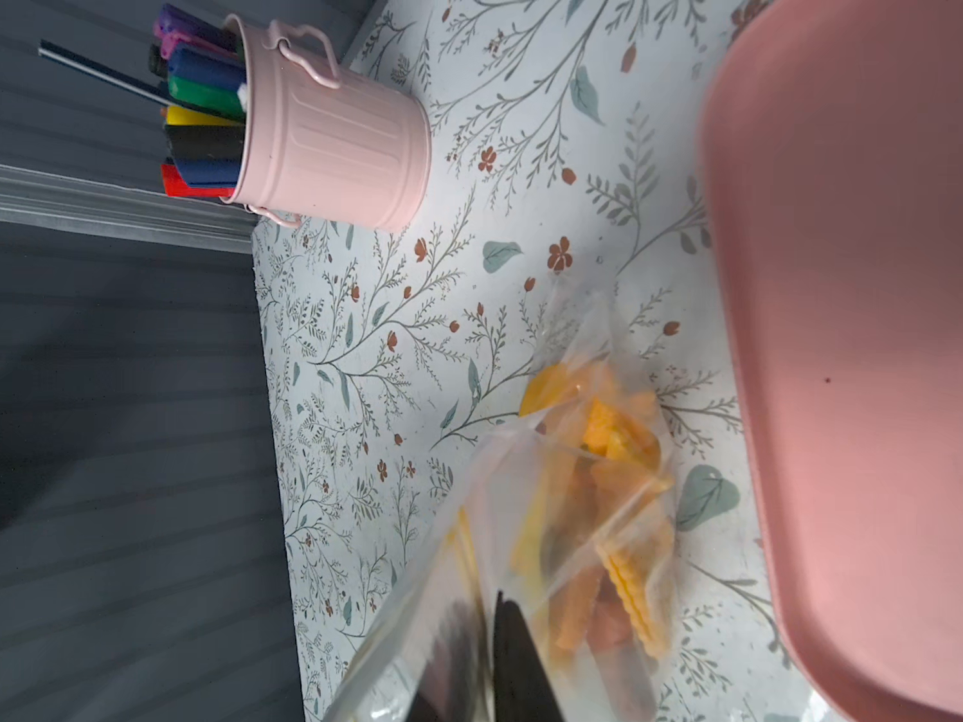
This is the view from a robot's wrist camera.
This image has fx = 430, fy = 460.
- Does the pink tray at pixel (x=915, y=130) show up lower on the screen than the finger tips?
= no
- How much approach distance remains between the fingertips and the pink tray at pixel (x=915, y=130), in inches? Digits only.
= 3.2
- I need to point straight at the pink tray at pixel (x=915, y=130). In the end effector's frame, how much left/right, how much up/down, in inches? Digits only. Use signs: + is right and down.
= [+4.8, -3.6]
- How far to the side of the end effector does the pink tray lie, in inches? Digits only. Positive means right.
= +4.8
